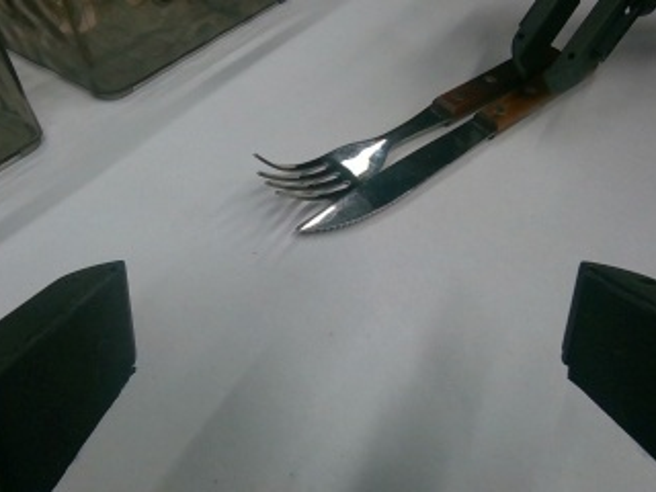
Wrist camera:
Weighing the surface at <396, 419> against the surface at <361, 222> for camera distance, the nearer is the surface at <396, 419>.
Weighing the surface at <247, 44> against the surface at <31, 292> for camera distance, the nearer is the surface at <31, 292>.
Weighing the surface at <203, 374> against the surface at <427, 150> for camera distance, the nearer is the surface at <203, 374>.
Along the camera's viewing axis, the surface at <181, 359> is 130 millimetres out.
Taking depth into account, the surface at <247, 44> and the surface at <203, 374> are 186 millimetres apart.
